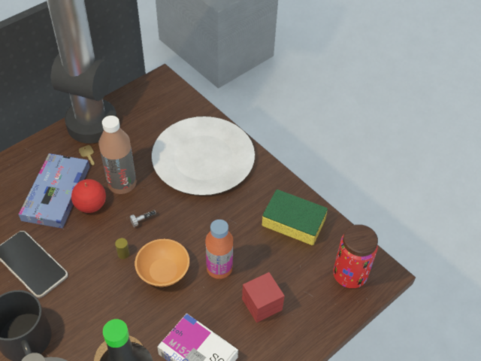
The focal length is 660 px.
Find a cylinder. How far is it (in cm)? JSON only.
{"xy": [122, 248], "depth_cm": 119.8}
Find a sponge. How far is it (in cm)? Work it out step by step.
Position in the image: (294, 216)
Opposite edges: (267, 206), (321, 227)
Span in the image = √((321 − 267)² + (227 − 206)²) = 58 px
Physical span ≈ 11.1 cm
Distance from the camera = focal length × physical span ÷ span in the image = 660 × 11.1 ÷ 58 = 126.3 cm
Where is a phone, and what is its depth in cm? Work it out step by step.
Position in the image: (31, 264)
Opposite edges: (17, 277), (44, 250)
Span in the image = √((44 − 17)² + (277 − 250)²) = 38 px
Physical span ≈ 6.7 cm
Distance from the camera = focal length × physical span ÷ span in the image = 660 × 6.7 ÷ 38 = 116.4 cm
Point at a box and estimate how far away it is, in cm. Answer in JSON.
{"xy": [53, 191], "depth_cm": 129.0}
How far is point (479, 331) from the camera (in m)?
1.907
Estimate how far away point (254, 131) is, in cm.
237.0
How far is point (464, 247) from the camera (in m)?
2.086
